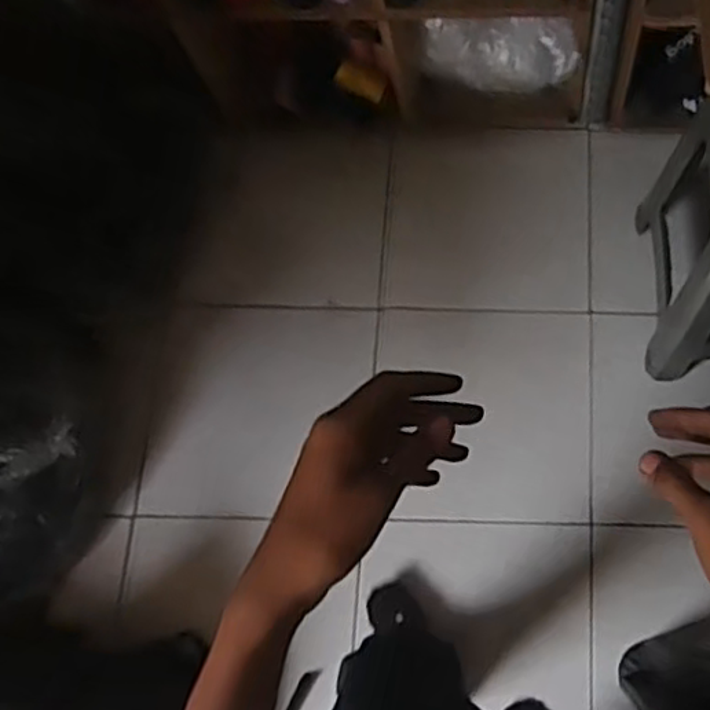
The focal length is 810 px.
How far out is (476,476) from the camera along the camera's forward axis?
1.413 m

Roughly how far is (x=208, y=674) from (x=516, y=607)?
1.055m

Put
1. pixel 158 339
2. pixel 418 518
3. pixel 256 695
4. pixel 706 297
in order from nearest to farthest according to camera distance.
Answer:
pixel 256 695
pixel 706 297
pixel 418 518
pixel 158 339

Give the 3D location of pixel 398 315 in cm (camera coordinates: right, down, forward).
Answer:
(9.1, -7.4, 156.8)

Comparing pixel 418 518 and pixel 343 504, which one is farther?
pixel 418 518

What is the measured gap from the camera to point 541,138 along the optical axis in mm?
1594

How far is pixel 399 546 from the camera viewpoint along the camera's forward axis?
4.516ft

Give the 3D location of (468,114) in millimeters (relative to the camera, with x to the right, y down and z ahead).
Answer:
(228, -466, 1583)

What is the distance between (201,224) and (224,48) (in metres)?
0.311

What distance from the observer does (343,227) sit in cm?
161.5

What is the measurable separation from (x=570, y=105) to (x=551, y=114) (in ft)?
0.142

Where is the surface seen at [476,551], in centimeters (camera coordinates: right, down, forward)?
(21.3, 33.7, 137.9)

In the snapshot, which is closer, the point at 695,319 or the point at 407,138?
the point at 695,319

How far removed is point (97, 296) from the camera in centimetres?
149.7

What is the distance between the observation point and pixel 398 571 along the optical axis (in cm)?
136.9

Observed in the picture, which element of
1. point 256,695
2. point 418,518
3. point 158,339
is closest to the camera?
point 256,695

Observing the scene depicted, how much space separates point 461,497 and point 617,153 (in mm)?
749

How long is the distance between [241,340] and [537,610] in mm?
723

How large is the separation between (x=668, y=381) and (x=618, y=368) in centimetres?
9.9

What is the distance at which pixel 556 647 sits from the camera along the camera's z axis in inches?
51.61

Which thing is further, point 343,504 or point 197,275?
point 197,275

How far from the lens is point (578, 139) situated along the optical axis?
158.4 cm

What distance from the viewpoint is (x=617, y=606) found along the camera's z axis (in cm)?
130.3
